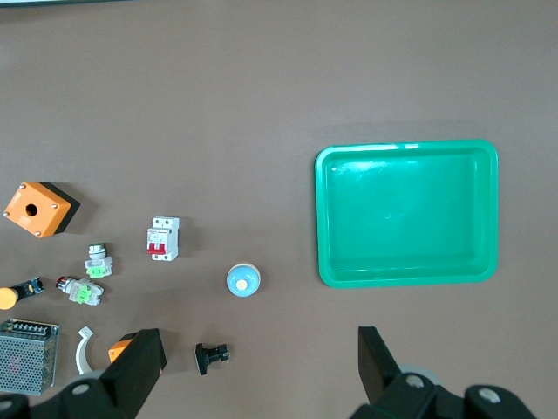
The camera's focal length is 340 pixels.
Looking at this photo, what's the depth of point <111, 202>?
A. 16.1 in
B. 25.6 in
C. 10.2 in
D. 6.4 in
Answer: B
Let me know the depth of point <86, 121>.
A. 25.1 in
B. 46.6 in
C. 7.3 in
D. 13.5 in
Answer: A
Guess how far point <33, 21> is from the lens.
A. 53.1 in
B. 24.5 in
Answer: B
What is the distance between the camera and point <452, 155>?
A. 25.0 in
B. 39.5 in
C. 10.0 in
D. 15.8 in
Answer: A
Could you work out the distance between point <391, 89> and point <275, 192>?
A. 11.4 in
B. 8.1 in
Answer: A
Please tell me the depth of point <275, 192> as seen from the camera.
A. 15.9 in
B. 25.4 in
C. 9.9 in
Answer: B
